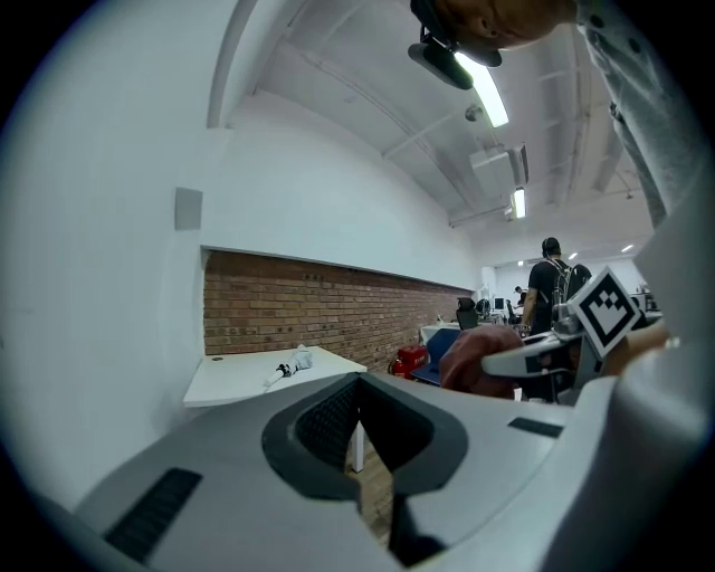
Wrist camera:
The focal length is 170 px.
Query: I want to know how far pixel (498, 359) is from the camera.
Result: around 15.9 centimetres
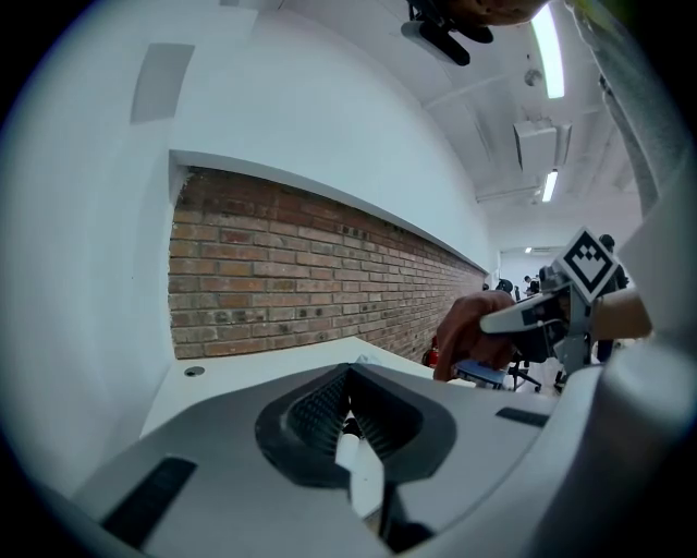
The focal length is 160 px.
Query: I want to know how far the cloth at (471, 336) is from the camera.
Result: around 20.0 centimetres
